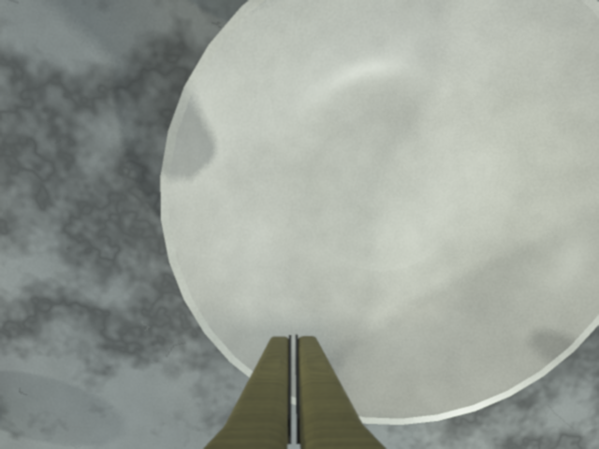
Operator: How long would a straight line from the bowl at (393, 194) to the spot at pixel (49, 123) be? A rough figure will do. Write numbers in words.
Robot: sixteen centimetres
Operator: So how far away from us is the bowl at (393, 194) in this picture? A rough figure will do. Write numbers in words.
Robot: nineteen centimetres
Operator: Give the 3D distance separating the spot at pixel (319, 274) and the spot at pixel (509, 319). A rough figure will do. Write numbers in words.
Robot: nine centimetres
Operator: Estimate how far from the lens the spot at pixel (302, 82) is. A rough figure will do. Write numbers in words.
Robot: seventeen centimetres
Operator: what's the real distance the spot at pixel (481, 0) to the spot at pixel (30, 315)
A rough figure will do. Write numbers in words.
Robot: twenty-four centimetres
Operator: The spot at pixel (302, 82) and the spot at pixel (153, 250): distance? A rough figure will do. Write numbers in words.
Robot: eleven centimetres
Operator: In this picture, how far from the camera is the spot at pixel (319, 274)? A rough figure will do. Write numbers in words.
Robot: twenty centimetres
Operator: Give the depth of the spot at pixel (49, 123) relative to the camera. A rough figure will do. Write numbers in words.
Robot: eighteen centimetres
